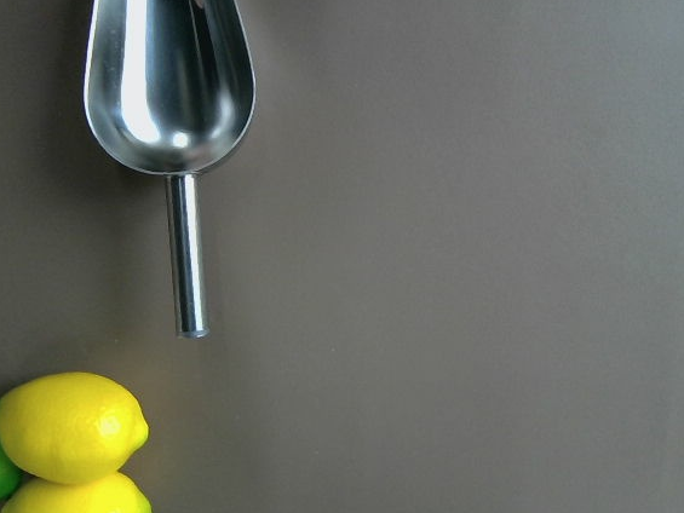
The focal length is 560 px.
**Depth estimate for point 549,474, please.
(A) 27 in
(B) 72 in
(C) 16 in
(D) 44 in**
C

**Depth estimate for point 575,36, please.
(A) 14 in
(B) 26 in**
A

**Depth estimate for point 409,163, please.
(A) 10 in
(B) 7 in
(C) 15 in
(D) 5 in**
C

